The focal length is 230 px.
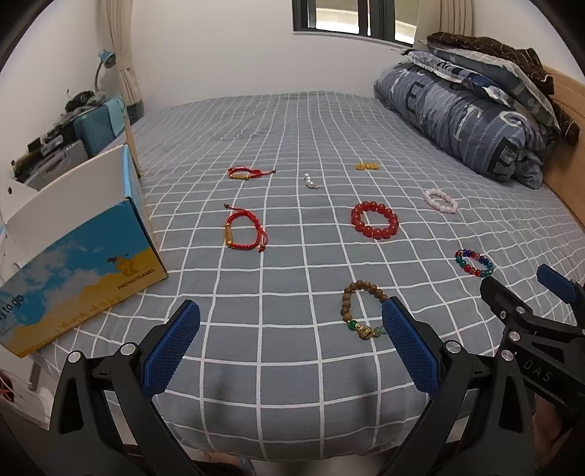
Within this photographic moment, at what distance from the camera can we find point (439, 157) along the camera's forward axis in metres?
0.572

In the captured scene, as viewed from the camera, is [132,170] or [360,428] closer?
[360,428]

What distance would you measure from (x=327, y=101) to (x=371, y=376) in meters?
1.131

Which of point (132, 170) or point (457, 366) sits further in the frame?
point (132, 170)

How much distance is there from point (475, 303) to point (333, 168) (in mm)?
367

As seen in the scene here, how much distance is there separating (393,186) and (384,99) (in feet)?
3.118

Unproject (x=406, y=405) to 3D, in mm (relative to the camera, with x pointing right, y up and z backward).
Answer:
(95, -136, -130)

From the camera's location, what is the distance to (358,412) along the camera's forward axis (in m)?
0.134

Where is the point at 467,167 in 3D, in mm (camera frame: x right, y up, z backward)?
(573, 235, -532)

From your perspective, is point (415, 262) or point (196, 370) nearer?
point (196, 370)

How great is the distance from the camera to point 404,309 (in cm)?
9.0

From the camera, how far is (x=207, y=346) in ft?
0.572

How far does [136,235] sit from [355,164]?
45.1cm

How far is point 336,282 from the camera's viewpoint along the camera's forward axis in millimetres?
233

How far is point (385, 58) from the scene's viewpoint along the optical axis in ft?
2.824

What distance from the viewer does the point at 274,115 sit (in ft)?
2.795

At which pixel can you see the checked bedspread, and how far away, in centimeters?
(293,256), 26.2 centimeters

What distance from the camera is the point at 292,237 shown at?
0.942 feet
